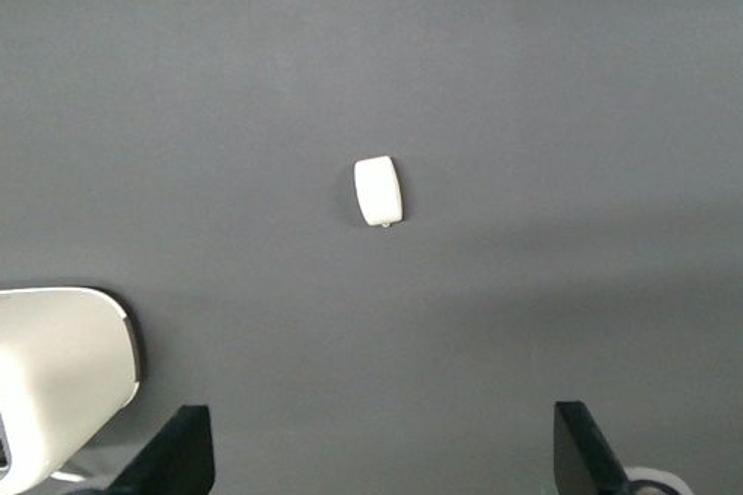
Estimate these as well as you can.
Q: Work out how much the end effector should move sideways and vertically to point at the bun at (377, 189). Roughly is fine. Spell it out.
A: Left thirty-two millimetres, up fifty-six millimetres
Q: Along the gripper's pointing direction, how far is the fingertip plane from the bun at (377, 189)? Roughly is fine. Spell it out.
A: Three hundred eighty-seven millimetres
